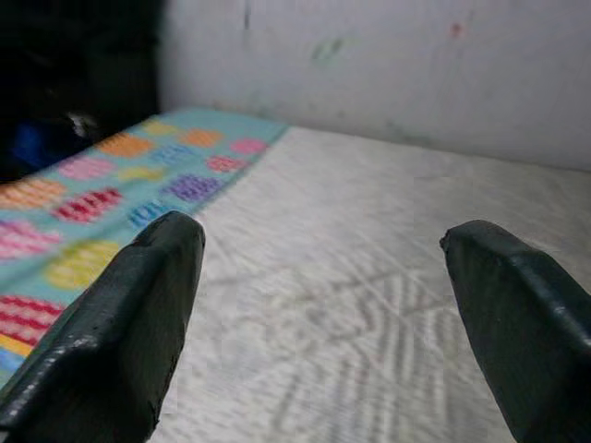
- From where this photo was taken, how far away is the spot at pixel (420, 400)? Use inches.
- 19.5 in
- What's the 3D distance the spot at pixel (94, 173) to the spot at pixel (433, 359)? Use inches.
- 35.6 in
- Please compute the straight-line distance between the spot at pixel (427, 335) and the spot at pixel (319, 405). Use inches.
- 8.6 in
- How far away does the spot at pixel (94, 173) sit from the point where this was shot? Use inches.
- 38.7 in
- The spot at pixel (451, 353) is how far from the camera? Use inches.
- 22.4 in
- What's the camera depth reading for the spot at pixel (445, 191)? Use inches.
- 42.1 in
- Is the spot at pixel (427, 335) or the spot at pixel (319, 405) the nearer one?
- the spot at pixel (319, 405)
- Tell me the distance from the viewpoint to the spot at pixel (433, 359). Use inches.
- 21.9 in
